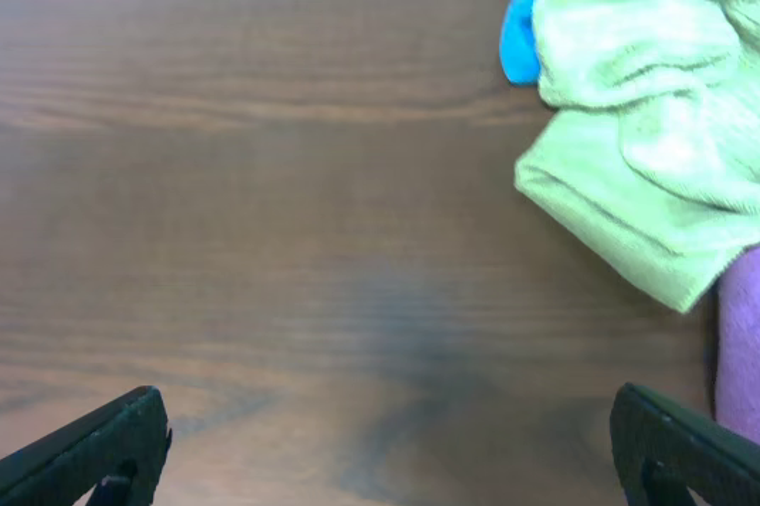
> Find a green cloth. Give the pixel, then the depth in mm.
<669, 169>, 248 millimetres
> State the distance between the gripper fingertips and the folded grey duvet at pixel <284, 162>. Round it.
The camera can't see the folded grey duvet from here.
